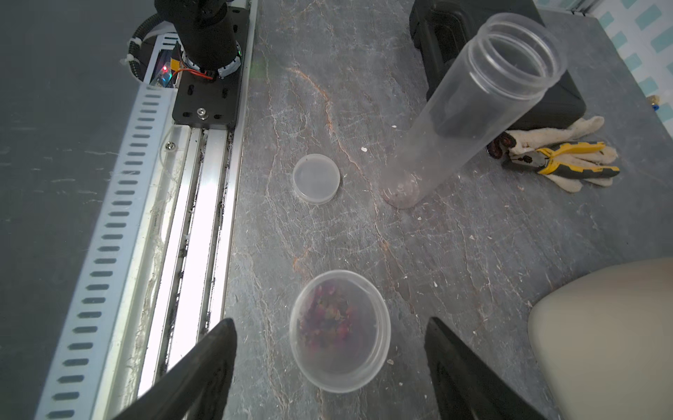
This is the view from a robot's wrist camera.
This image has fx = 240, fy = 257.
How far is it, along the gripper's heading, from the fingertips to the black case at pixel (445, 22)? [cm] Answer in JSON. Answer: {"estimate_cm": 35.8}
right shift needed to reach the black case at pixel (445, 22)? Answer in JSON. Answer: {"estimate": true}
